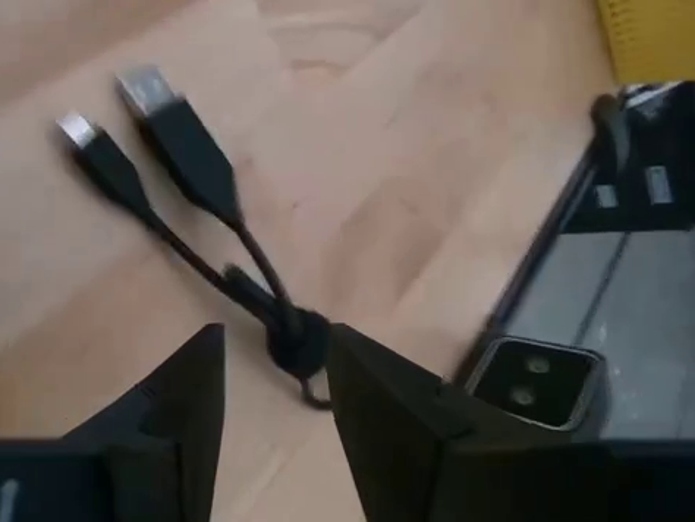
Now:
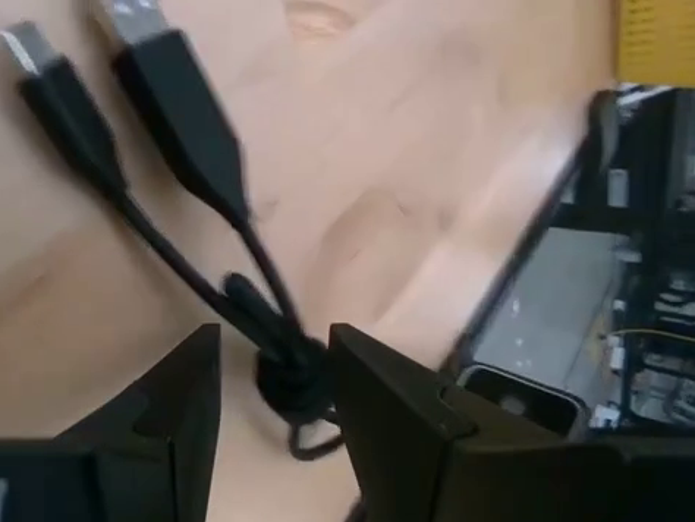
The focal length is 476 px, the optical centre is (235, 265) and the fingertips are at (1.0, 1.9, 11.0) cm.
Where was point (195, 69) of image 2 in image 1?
[199, 122]
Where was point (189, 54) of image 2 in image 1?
[194, 113]
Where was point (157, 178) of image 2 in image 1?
[177, 198]
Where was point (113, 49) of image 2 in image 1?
[137, 118]
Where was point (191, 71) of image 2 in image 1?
[196, 124]
